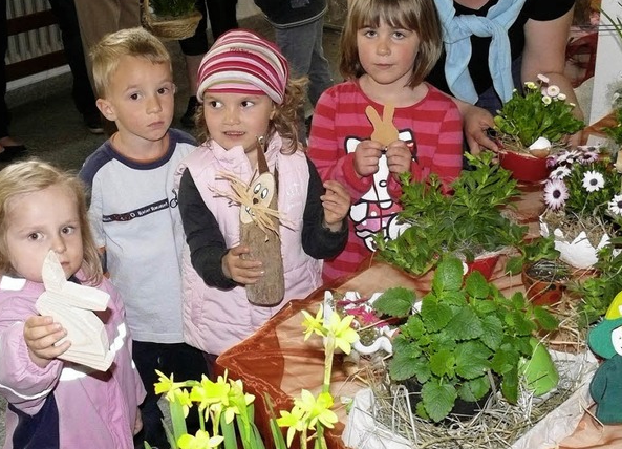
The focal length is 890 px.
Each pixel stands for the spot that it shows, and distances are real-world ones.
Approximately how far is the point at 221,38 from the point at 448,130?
601 mm

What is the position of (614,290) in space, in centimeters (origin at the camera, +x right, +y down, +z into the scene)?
(52, 11, 153)

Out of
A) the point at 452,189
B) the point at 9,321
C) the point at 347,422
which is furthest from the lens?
the point at 452,189

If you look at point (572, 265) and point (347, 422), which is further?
point (572, 265)

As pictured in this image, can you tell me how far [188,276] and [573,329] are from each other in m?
0.96

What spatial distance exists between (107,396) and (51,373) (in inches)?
9.4

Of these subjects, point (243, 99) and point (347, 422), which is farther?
point (243, 99)

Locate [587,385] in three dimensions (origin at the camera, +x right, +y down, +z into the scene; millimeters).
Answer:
(442, 257, 1416)

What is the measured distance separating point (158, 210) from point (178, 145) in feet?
0.59

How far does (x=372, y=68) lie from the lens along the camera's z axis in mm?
2185

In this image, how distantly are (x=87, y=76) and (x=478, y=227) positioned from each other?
3599 mm

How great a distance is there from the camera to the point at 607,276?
1616 millimetres

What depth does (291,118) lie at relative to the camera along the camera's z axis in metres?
2.12

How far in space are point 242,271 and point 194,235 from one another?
281 millimetres

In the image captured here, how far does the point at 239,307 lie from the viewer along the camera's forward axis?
207cm

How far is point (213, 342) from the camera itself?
210 cm

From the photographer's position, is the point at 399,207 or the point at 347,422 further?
the point at 399,207

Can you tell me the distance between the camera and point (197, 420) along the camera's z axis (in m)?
2.34

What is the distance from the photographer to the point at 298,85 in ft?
7.19

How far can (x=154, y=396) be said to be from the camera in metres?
2.44

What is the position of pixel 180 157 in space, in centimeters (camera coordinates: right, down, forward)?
(-33, -17, 224)

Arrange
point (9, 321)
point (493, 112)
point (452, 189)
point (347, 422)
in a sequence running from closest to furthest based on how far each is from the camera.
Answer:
point (347, 422)
point (9, 321)
point (452, 189)
point (493, 112)

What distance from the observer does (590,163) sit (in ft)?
6.23
